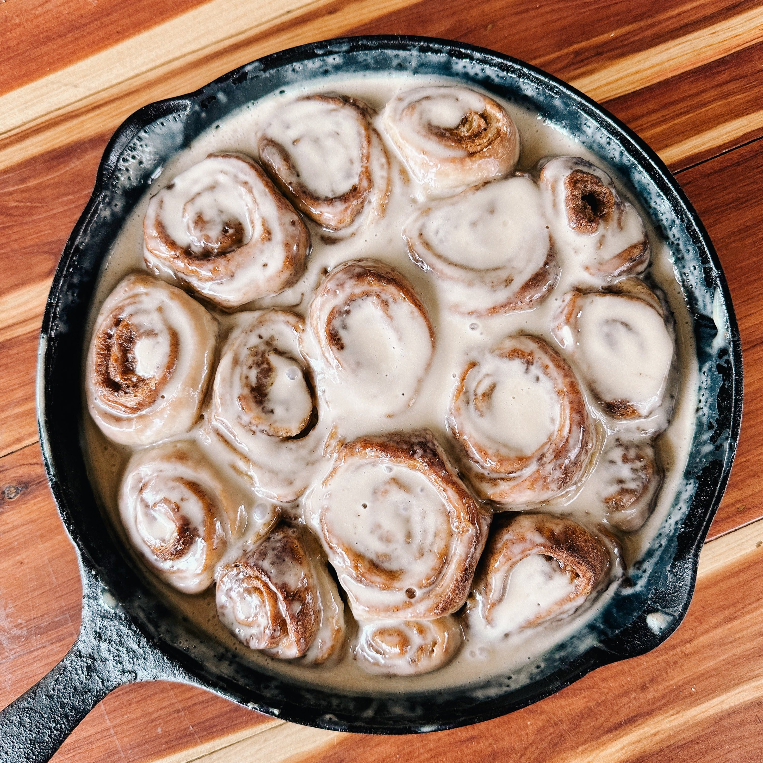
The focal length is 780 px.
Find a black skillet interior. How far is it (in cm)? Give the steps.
Position in the image: (668, 544)
Endpoints: (59, 272), (716, 496)
Apparent size = √((716 - 59)² + (496 - 272)²) = 694 px
True size ≈ 29.1 cm
Depth = focal length · true size / apparent size = 780 · 29.1 / 694 = 32.7 cm
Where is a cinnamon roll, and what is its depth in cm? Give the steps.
Position in the image: (269, 404)
Endpoints: (254, 313), (284, 500)
Apparent size = √((284 - 254)² + (500 - 313)²) = 189 px
True size ≈ 8.0 cm
Depth = focal length · true size / apparent size = 780 · 8.0 / 189 = 33.0 cm
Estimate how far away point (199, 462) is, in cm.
33.0
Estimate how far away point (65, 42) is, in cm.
37.6
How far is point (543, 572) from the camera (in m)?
0.325
